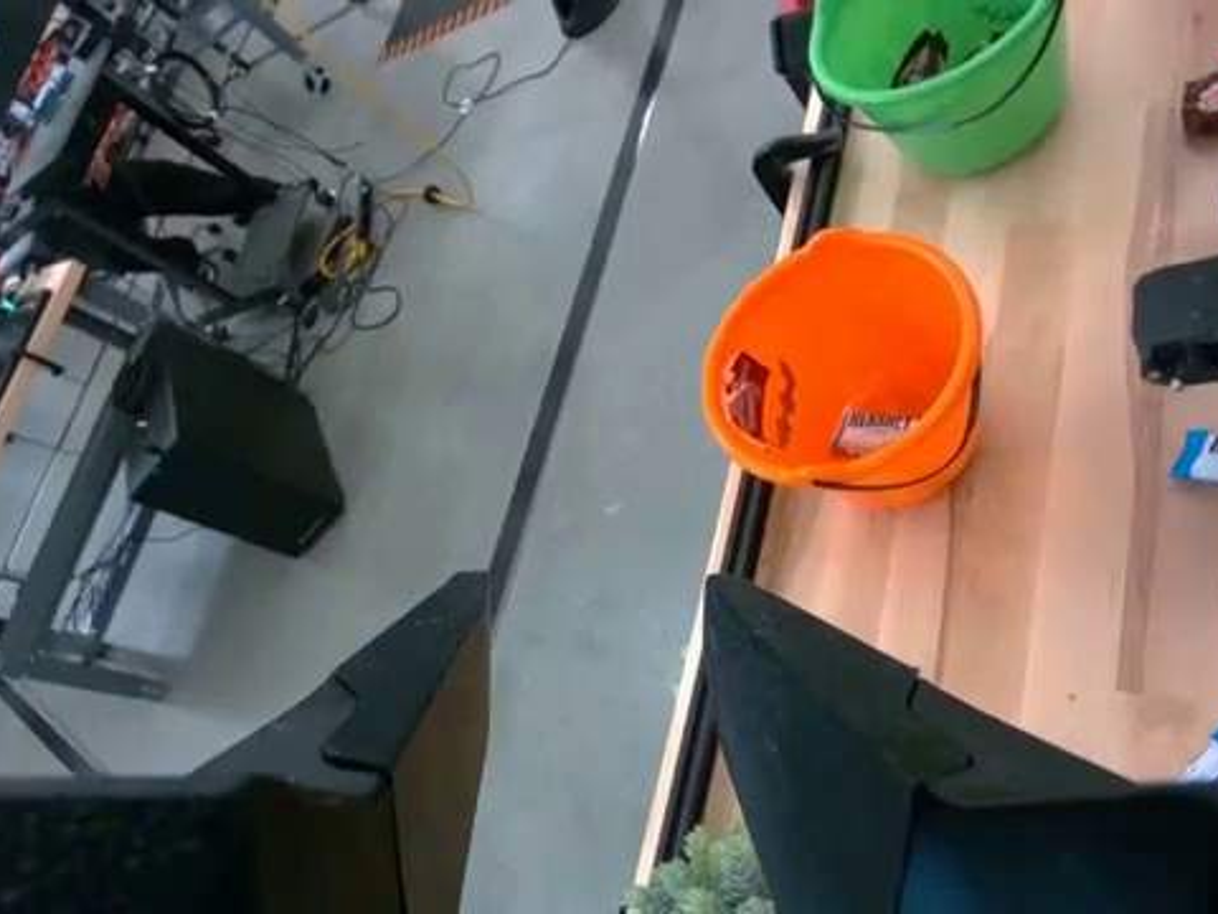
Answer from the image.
Test: the orange basket at (848, 333) width greater than 8 cm?
yes
The orange basket at (848, 333) is how far from the camera?
approximately 57.5 cm
